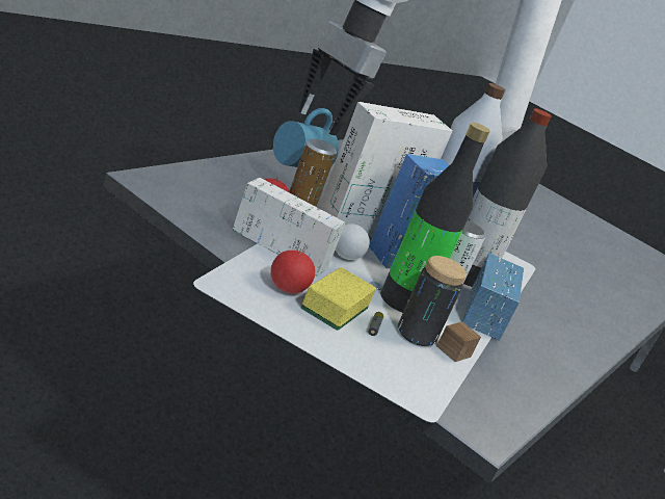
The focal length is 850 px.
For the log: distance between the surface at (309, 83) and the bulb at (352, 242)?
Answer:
1.1 ft
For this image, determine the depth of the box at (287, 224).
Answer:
4.3 ft
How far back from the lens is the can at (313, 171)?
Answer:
4.6 ft
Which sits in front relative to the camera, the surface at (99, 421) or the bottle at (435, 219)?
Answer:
the bottle at (435, 219)
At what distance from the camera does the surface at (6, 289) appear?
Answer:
6.9 ft
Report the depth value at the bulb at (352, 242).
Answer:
4.4 ft
